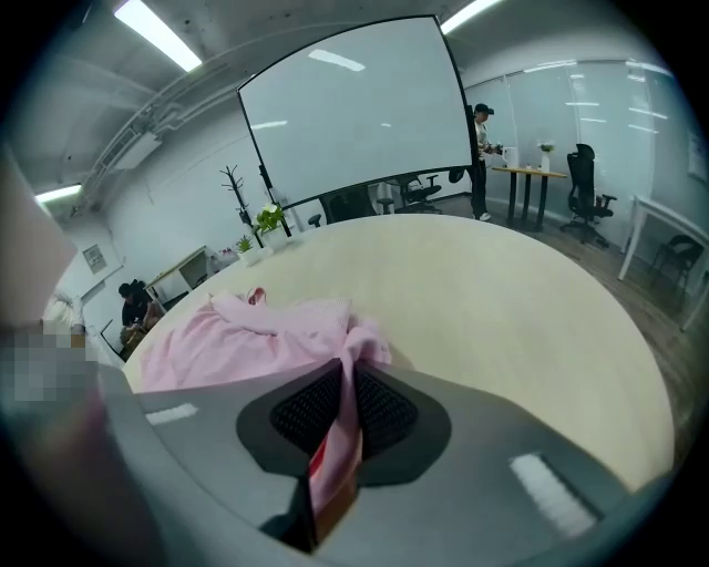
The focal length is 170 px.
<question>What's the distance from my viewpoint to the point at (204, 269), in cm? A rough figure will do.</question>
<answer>267 cm.</answer>
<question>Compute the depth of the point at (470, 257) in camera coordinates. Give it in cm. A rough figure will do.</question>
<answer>22 cm.</answer>
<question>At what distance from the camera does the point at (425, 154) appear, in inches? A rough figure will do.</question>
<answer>27 in.</answer>
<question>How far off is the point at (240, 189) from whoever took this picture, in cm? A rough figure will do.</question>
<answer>226 cm.</answer>
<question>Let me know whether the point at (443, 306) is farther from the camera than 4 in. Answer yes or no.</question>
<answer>Yes.</answer>
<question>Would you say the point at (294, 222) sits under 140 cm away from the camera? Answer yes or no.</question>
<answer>No.</answer>
